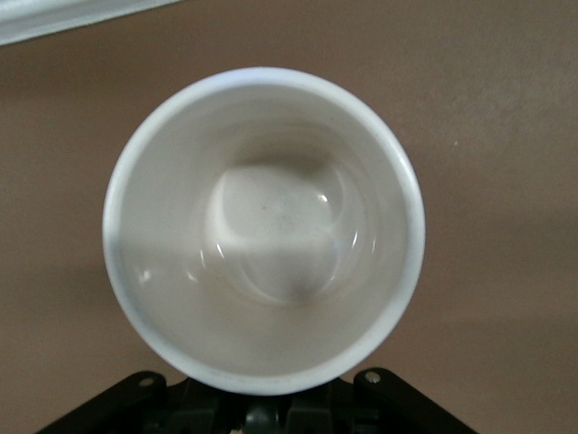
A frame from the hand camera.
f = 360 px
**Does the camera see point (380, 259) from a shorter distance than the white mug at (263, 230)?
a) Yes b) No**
a

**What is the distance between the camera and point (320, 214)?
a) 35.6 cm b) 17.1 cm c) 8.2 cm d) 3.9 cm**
b

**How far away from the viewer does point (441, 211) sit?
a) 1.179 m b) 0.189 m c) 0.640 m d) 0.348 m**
b

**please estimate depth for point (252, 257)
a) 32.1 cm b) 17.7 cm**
b

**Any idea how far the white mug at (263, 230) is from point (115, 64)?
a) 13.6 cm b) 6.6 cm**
a

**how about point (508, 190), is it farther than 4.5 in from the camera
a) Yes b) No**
a

